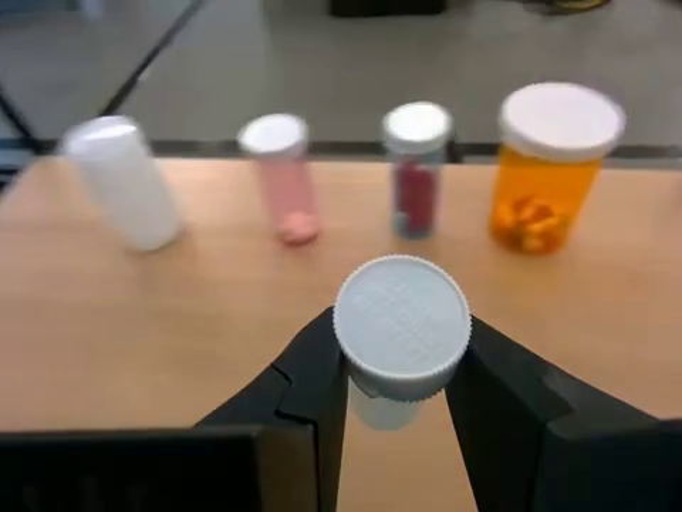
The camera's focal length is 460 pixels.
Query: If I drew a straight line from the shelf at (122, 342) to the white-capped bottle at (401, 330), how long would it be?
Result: around 16.6 centimeters
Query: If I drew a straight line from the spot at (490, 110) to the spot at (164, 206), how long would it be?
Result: around 177.6 centimeters
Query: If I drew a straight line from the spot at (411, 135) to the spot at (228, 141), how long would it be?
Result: around 174.1 centimeters
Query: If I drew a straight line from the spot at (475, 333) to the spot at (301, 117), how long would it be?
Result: around 188.7 centimeters
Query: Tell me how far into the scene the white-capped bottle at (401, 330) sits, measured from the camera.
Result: around 8.7 centimeters
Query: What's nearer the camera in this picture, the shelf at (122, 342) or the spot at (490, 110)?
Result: the shelf at (122, 342)
